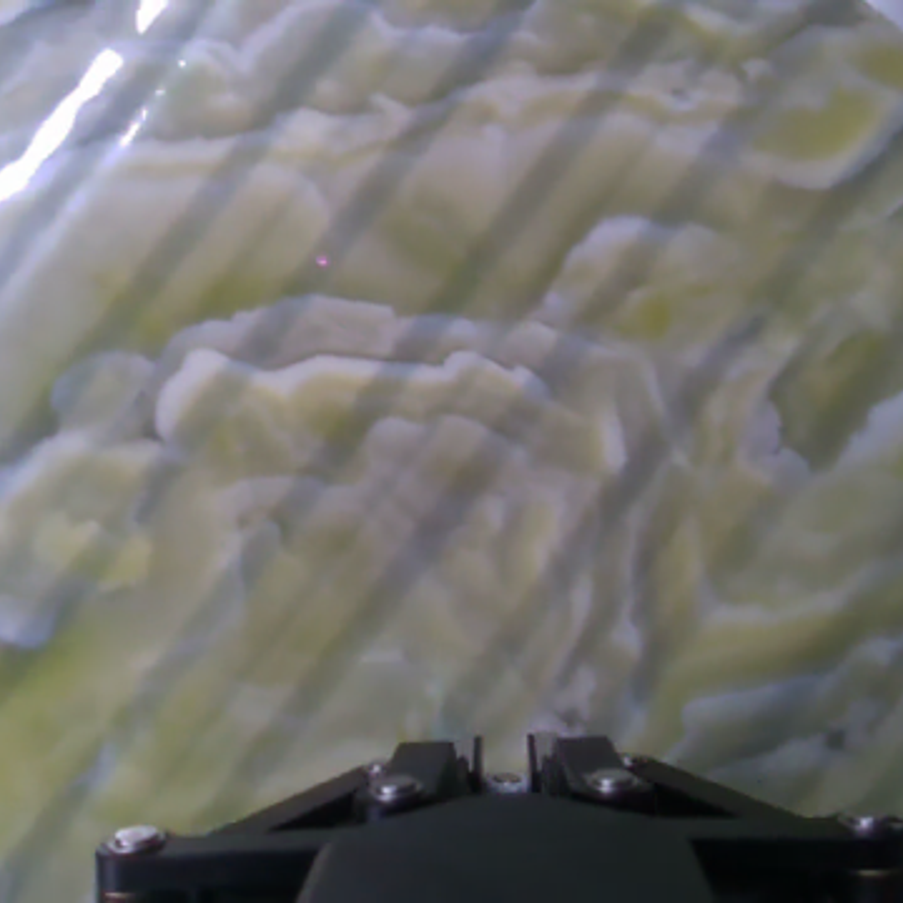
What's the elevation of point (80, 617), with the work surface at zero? Measured up from the work surface, point (80, 617) is at 0 mm.
